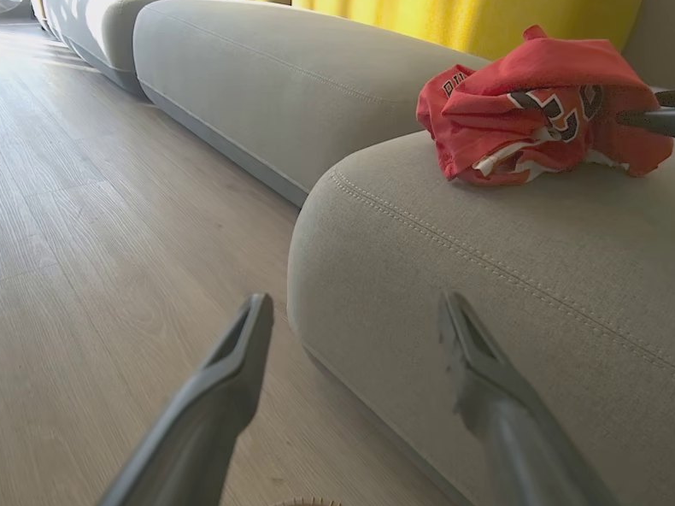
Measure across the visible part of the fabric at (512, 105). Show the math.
Real span ≈ 21.1 cm
Edges: (417, 112), (654, 96)
Span in pixels = √((654 - 417)² + (112 - 96)²) = 238 px
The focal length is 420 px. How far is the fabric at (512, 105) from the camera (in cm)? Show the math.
Distance = focal length × real span / span in pixels = 420 × 21.1 / 238 = 37.2 cm
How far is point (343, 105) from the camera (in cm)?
77.0
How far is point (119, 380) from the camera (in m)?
0.605
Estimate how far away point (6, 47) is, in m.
2.078
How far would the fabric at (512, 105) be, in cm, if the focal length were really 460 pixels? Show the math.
Distance = focal length × real span / span in pixels = 460 × 21.1 / 238 = 40.8 cm
